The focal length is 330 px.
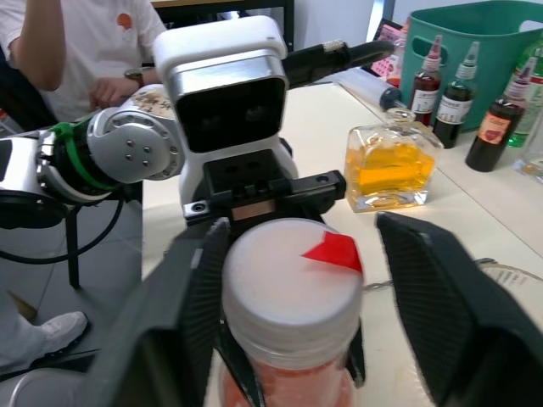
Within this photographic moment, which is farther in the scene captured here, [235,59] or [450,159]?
[450,159]

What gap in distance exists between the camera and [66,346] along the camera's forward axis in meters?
1.016

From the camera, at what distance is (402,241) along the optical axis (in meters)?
0.089

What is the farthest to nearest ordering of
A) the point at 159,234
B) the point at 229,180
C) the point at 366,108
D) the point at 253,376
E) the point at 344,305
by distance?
1. the point at 366,108
2. the point at 159,234
3. the point at 229,180
4. the point at 253,376
5. the point at 344,305

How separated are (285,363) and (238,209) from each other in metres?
0.070

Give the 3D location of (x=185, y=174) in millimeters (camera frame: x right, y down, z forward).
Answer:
(-42, -13, 161)

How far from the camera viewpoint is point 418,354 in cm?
8.2

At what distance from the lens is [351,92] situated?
65.3cm

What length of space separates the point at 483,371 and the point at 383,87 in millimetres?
586

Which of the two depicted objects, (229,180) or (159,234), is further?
(159,234)

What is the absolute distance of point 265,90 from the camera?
0.112 m

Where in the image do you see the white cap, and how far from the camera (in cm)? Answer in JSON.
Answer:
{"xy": [292, 280], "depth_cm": 9.0}

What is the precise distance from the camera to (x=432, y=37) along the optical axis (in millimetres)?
487

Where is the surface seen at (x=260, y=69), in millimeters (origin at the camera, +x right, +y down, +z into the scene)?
(-3, -42, 107)

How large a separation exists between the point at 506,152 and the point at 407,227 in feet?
1.696

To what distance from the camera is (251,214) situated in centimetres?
14.7

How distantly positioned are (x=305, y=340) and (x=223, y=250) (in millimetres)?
39

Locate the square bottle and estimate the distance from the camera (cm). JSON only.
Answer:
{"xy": [390, 170], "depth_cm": 37.1}

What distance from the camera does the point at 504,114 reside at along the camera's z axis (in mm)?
408
